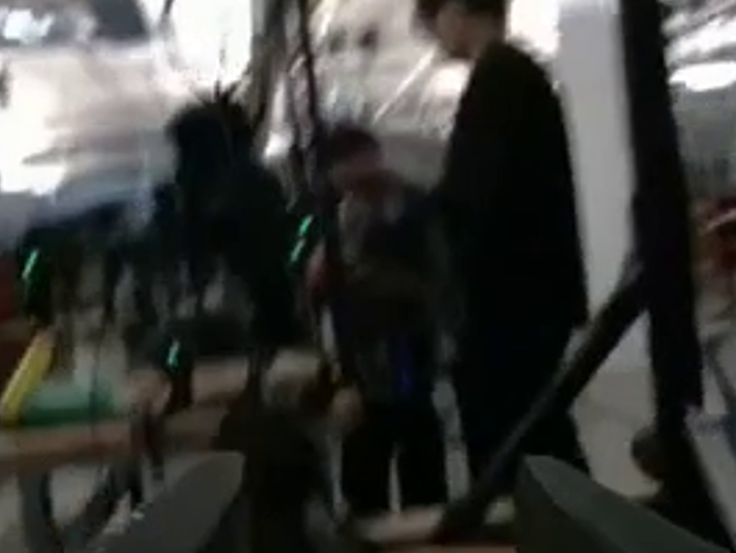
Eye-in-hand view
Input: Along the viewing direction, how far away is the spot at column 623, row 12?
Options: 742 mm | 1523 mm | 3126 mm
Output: 742 mm
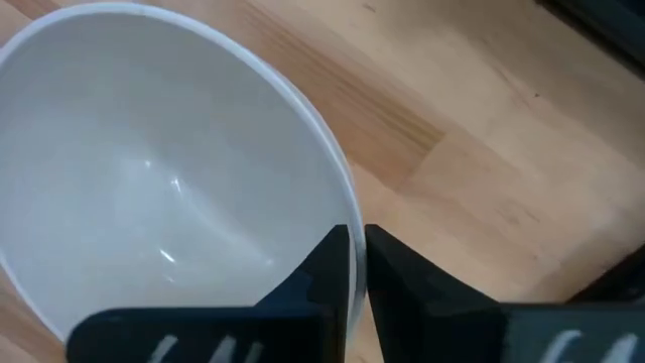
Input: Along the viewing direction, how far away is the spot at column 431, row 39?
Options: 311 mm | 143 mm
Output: 143 mm
